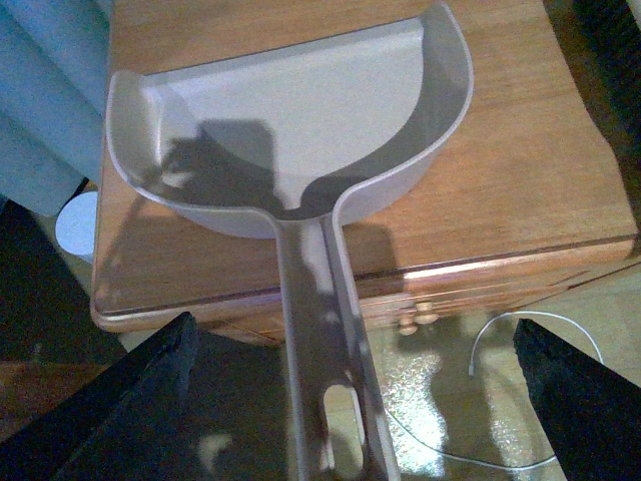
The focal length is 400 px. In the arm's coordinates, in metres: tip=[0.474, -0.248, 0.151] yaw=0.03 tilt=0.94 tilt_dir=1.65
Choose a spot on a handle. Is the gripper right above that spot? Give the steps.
Handle: pixel (321, 330)
Spot straight below the gripper: (347, 361)
Offset right in the picture ≈ -0.011 m
Offset up in the picture ≈ 0.013 m
Picture right, in the arm's axes = (cos(yaw), sin(yaw)) = (cos(0.03), sin(0.03)) = (1.000, 0.030)
Picture up, in the arm's axes = (-sin(yaw), cos(yaw)) = (-0.030, 1.000)
Move = offset right · picture right + offset up · picture up = -0.011 · (1.000, 0.030) + 0.013 · (-0.030, 1.000) = (-0.011, 0.013) m
Target = tip + move = (0.474, -0.248) + (-0.011, 0.013) = (0.463, -0.235) m
Distance to move = √((-0.011)² + 0.013²) = 0.017 m
Lined up (within 0.02 m)? 0.017 < 0.02, so yes
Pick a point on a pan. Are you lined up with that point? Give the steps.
Pan: pixel (300, 110)
Spot straight below the gripper: (347, 361)
Offset right in the picture ≈ -0.030 m
Offset up in the picture ≈ 0.180 m
Picture right, in the arm's axes = (cos(yaw), sin(yaw)) = (cos(0.03), sin(0.03)) = (1.000, 0.030)
Picture up, in the arm's axes = (-sin(yaw), cos(yaw)) = (-0.030, 1.000)
Move = offset right · picture right + offset up · picture up = -0.030 · (1.000, 0.030) + 0.180 · (-0.030, 1.000) = (-0.035, 0.179) m
Target = tip + move = (0.474, -0.248) + (-0.035, 0.179) = (0.439, -0.069) m
Distance to move = √((-0.035)² + 0.179²) = 0.182 m
Lined up (within 0.02 m)? 0.182 ≥ 0.02, so no
